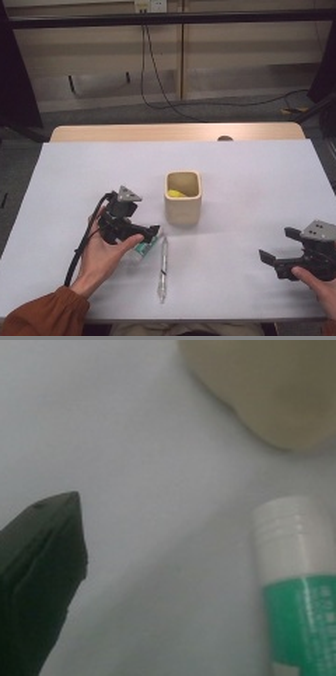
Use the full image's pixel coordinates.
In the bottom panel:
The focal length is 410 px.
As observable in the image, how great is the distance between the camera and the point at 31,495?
0.151m

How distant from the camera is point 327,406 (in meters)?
0.123

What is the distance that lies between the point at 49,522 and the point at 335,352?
0.271 feet

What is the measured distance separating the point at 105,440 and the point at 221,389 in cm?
4.9

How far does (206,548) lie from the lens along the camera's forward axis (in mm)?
144

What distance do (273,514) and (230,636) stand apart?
0.042 m

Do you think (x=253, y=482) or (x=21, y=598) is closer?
(x=21, y=598)

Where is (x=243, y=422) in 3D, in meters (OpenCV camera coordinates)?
(0.031, -0.035, 0.164)

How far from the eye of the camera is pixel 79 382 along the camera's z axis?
6.76 inches

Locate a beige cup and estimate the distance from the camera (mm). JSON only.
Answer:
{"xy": [312, 340], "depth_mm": 101}

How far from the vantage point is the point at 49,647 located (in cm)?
8.1

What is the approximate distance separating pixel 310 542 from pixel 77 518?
0.220ft

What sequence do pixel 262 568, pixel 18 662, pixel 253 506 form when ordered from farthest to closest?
pixel 253 506
pixel 262 568
pixel 18 662

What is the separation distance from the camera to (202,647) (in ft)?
0.430

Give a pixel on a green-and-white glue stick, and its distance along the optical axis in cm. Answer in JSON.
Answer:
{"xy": [307, 617], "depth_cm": 11.0}

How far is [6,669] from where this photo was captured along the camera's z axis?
70 mm

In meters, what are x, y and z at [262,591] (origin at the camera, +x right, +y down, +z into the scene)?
(0.029, 0.026, 0.125)

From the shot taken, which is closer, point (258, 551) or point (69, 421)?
point (258, 551)

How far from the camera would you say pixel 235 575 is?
0.458 feet
